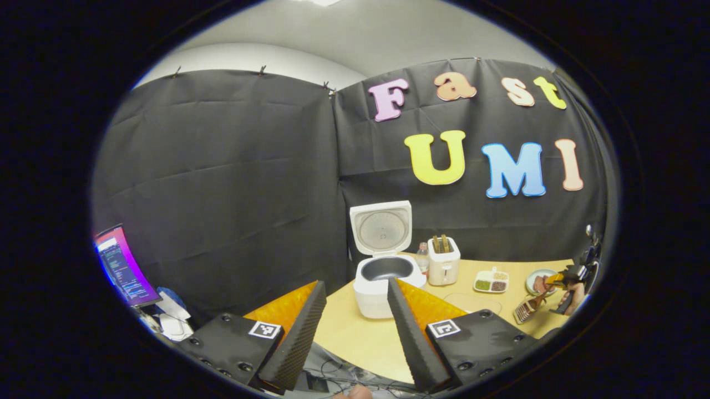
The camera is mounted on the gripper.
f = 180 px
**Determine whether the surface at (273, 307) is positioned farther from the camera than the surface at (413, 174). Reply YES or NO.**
NO.

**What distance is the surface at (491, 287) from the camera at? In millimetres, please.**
Approx. 535 mm.

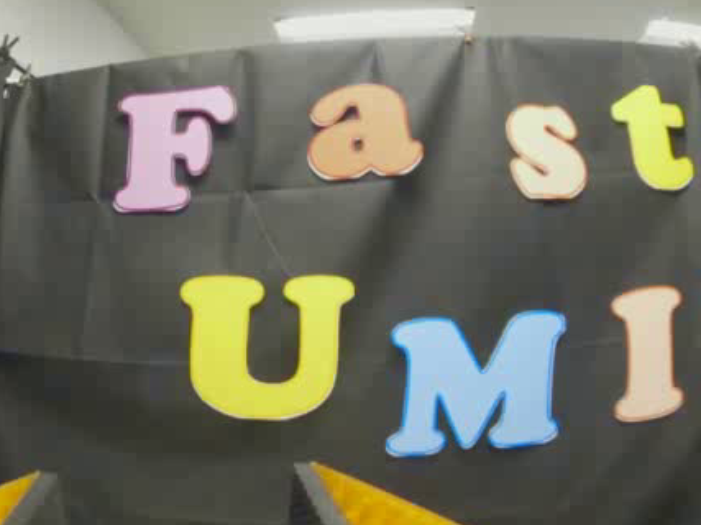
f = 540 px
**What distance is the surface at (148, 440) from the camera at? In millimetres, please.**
Approx. 1077 mm.

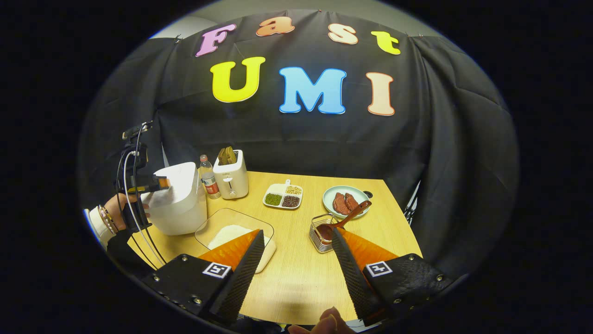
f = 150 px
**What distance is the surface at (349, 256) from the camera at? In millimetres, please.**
Approx. 90 mm.

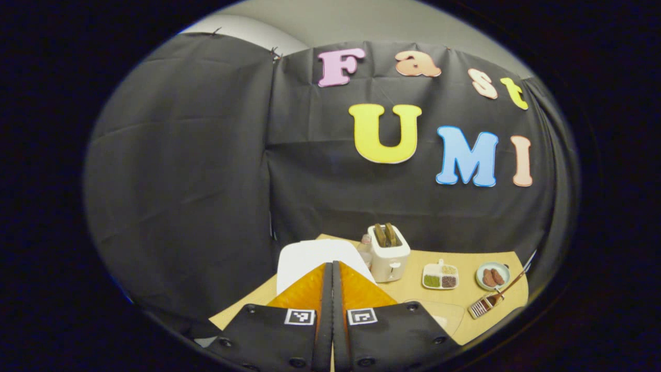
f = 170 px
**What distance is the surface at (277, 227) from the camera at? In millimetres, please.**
Approx. 1135 mm.

